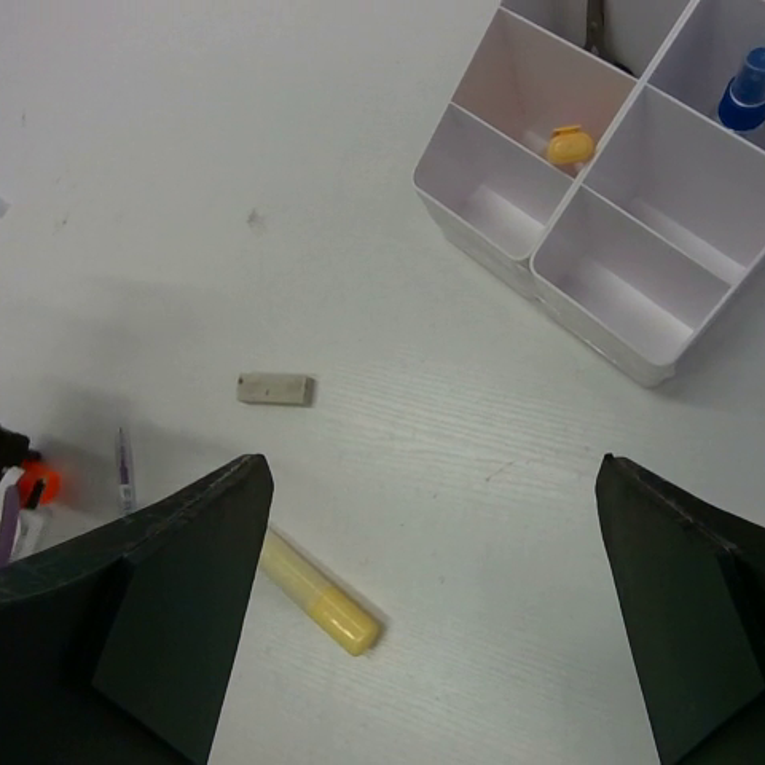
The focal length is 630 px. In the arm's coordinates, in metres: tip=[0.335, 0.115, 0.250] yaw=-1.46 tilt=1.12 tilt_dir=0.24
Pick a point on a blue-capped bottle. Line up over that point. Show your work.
Blue-capped bottle: pixel (749, 88)
Where the gripper would land: (541, 512)
Error right in the picture: about 0.115 m
Error up in the picture: about 0.180 m
Picture right, in the arm's axes = (cos(yaw), sin(yaw)) = (cos(-1.46), sin(-1.46)) = (0.111, -0.994)
Picture up, in the arm's axes = (-sin(yaw), cos(yaw)) = (0.994, 0.111)
Move = error right * picture right + error up * picture up = 0.115 * (0.111, -0.994) + 0.180 * (0.994, 0.111) = (0.192, -0.094) m
Goal = tip + move = (0.335, 0.115) + (0.192, -0.094) = (0.527, 0.021) m
Length of the move = sqrt(0.192^2 + (-0.094)^2) = 0.214 m
Lined up to begin with (within 0.02 m)? 0.214 >= 0.02, so no
